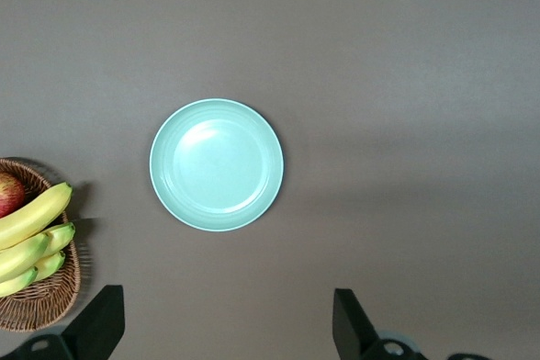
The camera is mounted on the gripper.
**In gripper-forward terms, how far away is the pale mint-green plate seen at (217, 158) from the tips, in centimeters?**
Around 39 cm.

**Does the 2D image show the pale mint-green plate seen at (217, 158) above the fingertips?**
Yes.

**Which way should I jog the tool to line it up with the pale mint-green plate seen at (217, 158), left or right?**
Left.

